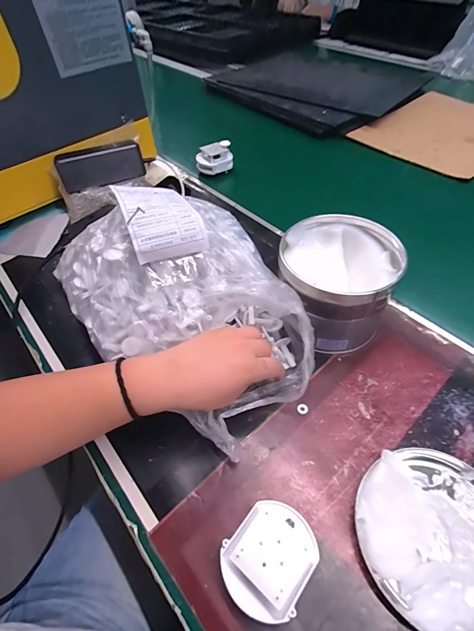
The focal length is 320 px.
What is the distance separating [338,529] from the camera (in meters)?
0.271

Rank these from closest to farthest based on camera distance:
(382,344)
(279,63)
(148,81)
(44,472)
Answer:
(382,344)
(44,472)
(148,81)
(279,63)

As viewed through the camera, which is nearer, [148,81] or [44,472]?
[44,472]

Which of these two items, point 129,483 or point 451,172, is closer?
point 129,483

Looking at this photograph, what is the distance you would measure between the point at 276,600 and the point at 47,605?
0.317 metres

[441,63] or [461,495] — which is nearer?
[461,495]

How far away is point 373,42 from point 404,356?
1.484 m

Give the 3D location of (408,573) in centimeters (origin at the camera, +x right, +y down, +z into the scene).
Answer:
(13.0, 19.5, 24.5)

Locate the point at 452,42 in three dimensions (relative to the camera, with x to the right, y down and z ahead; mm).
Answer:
(671, -853, 1013)

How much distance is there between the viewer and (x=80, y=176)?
504 millimetres

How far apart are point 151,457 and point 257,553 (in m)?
0.132

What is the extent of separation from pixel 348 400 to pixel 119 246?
0.282 metres

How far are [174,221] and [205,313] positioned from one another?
3.86 inches

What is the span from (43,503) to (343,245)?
55.9 cm

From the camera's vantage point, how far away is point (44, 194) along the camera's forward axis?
54.8 cm

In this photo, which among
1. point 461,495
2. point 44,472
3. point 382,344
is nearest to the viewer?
point 461,495

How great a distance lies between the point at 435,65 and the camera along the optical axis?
101.9cm

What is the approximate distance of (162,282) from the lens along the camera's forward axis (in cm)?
32.7

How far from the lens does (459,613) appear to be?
232 millimetres

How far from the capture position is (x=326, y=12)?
1.449 metres

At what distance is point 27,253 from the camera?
0.511 m

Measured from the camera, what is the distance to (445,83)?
3.407 feet

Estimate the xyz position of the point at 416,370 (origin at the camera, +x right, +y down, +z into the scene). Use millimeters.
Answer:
(198, 61, 359)
